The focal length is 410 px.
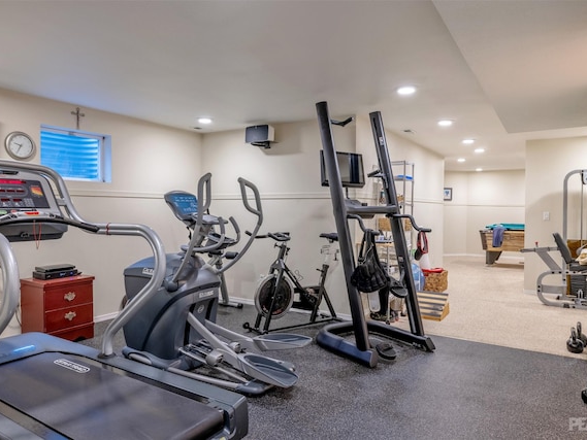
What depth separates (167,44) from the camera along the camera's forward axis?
2726mm

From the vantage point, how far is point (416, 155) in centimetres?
658

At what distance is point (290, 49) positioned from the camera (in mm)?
2816

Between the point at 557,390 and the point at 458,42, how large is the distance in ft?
8.09

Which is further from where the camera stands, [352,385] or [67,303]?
[67,303]

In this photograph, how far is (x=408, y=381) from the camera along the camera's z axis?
3015 mm

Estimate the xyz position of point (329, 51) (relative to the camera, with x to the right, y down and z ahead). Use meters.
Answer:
(0.25, -1.17, 2.83)

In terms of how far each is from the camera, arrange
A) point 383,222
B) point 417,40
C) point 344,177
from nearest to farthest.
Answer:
point 417,40, point 344,177, point 383,222

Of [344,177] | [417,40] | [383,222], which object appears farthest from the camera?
[383,222]

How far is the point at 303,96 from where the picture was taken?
3.96m

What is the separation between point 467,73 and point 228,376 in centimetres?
299

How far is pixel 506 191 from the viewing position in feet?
34.4

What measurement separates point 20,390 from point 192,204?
193cm

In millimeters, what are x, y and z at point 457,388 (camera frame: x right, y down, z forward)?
(1163, 1200, 2917)

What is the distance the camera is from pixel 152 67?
3156 mm

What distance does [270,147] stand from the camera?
527cm

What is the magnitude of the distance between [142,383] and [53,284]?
2129mm

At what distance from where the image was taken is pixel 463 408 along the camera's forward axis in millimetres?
2630

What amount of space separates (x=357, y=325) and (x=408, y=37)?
2.18 m

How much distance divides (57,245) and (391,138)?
14.0 feet

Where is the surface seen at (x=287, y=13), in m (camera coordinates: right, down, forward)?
(-0.04, -1.16, 2.30)

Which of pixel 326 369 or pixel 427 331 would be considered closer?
pixel 326 369

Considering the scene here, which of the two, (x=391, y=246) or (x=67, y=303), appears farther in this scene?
(x=391, y=246)
